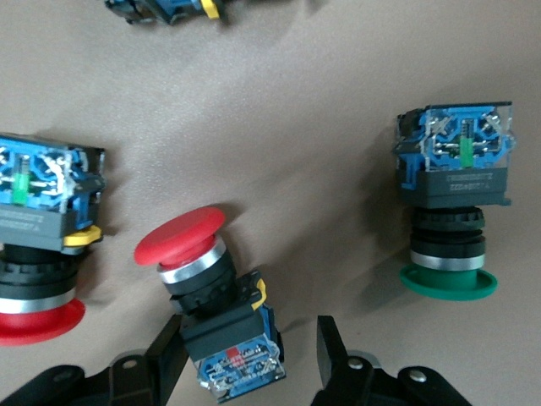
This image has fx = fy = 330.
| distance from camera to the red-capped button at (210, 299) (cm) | 13.2 |
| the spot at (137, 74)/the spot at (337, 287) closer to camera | spot at (137, 74) |
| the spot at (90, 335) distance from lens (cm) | 15.9 |
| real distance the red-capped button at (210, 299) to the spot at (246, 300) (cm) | 1.5 |
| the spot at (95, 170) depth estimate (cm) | 13.4 |
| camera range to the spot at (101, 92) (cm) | 13.7 |
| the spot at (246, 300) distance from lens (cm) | 13.5 |
